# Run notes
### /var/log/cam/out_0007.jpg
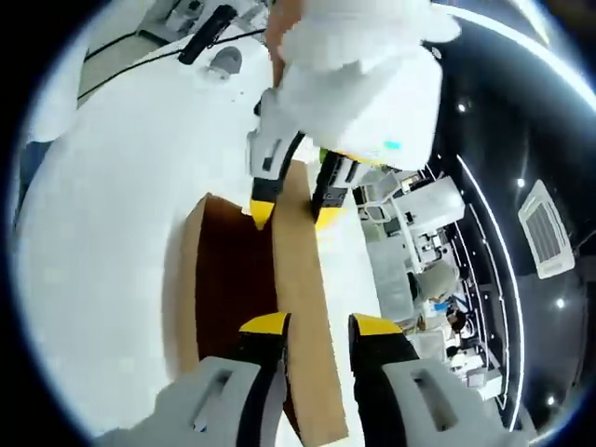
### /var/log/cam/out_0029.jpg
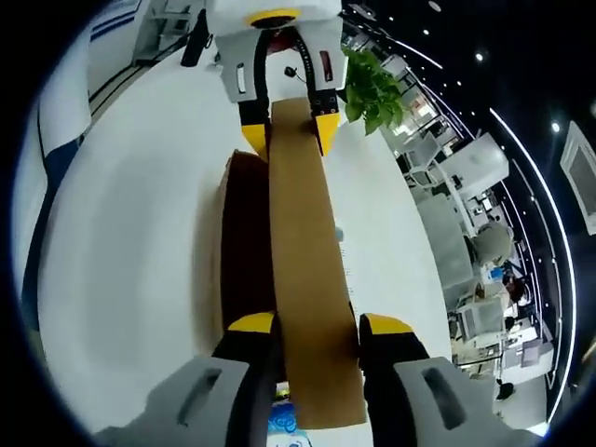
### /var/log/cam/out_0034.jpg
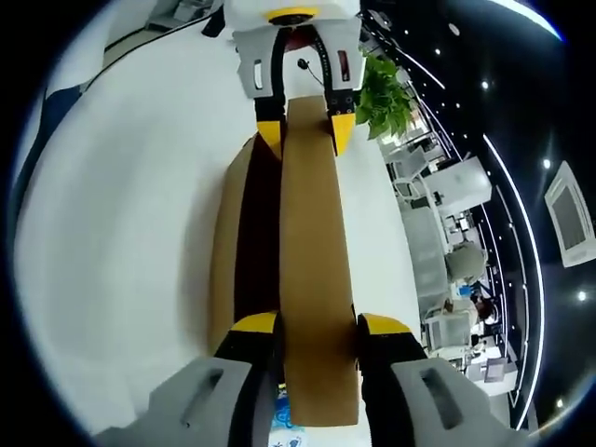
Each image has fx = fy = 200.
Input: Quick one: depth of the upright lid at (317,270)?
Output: The depth is 0.109 m.
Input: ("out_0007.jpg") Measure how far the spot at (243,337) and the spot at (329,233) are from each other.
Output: About 0.649 m.
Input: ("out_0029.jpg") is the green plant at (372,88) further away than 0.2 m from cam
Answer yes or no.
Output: yes
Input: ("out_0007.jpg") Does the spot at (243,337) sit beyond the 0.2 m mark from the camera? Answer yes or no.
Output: no
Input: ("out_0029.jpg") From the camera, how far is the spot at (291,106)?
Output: 0.179 m, roughly.
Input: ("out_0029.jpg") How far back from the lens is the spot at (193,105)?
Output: Estimated at 0.353 m.
